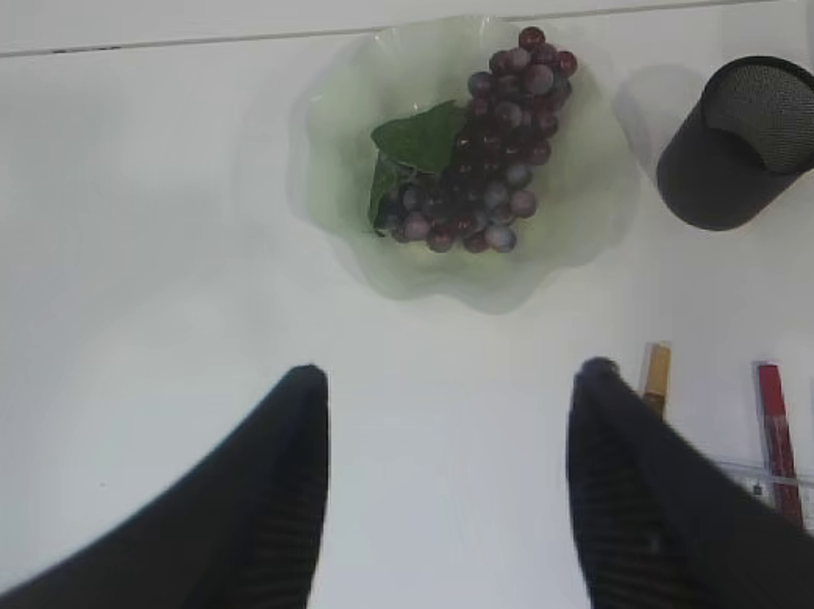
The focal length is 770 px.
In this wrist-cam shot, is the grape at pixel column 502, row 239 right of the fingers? Yes
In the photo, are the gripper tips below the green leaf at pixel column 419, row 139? Yes
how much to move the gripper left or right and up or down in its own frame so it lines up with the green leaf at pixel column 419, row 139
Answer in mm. left 16, then down 65
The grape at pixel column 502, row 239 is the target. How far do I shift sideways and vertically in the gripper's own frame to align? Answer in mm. right 40, then down 129
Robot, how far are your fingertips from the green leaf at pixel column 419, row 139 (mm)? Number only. 403
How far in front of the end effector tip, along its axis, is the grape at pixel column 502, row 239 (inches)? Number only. 14.8
